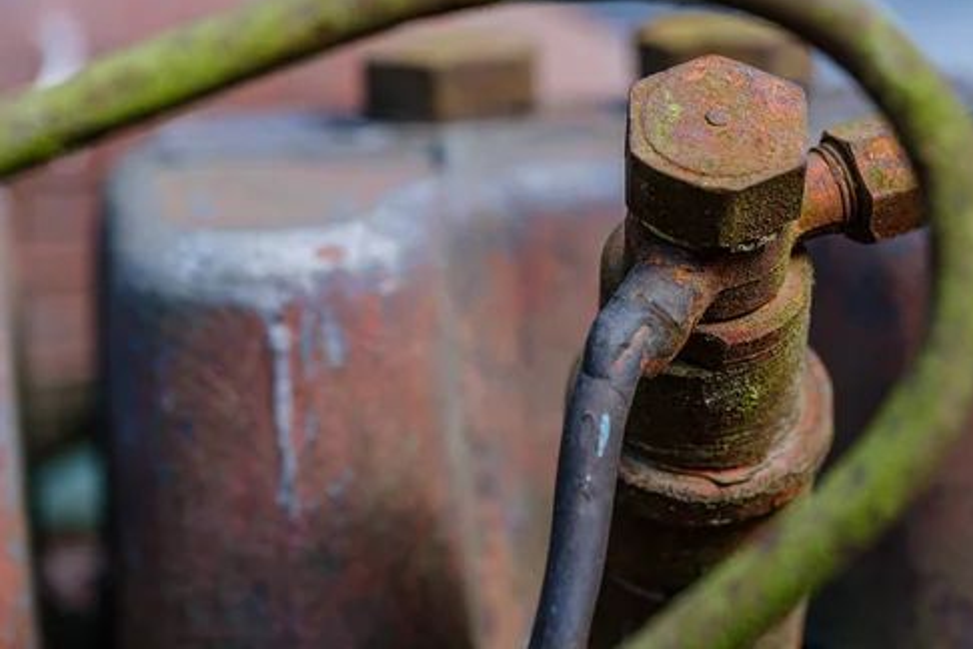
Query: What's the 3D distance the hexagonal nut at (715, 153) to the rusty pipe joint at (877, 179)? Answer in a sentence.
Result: The estimated distance from the rusty pipe joint at (877, 179) to the hexagonal nut at (715, 153) is 28 mm.
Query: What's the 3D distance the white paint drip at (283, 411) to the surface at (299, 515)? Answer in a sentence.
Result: The estimated distance from the surface at (299, 515) to the white paint drip at (283, 411) is 18 mm.
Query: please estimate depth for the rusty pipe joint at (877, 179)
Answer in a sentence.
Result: The distance between the lens and the rusty pipe joint at (877, 179) is 339 mm.
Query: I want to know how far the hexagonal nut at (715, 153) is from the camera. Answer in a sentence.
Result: The hexagonal nut at (715, 153) sits 325 mm from the camera.
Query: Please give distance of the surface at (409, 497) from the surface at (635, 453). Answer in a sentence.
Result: Taking depth into account, the surface at (409, 497) and the surface at (635, 453) are 65 mm apart.
